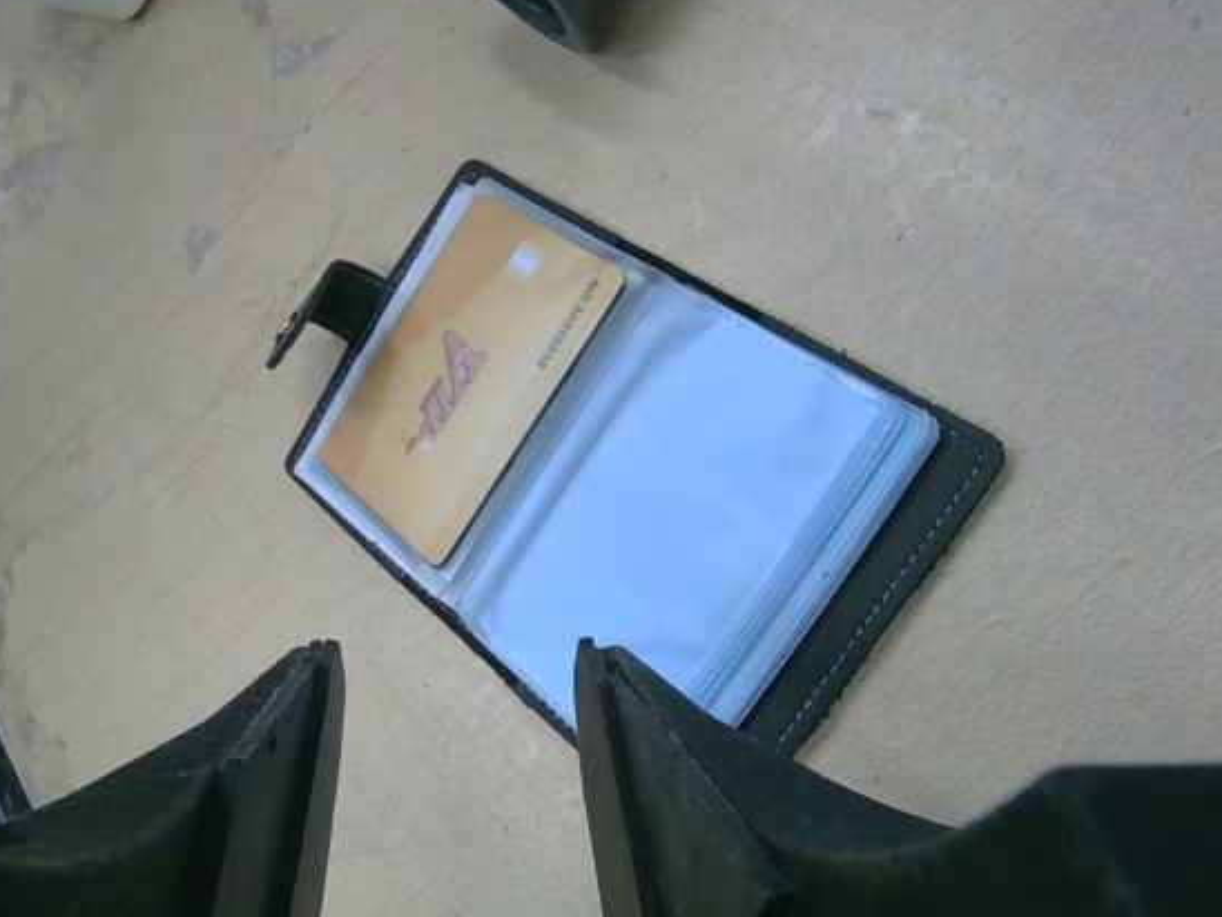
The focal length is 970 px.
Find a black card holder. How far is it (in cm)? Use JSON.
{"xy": [792, 717], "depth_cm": 19.4}
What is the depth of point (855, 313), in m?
0.208
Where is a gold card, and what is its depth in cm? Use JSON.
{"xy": [516, 293], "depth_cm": 24.6}
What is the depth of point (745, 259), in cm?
22.4
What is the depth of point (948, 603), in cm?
18.8
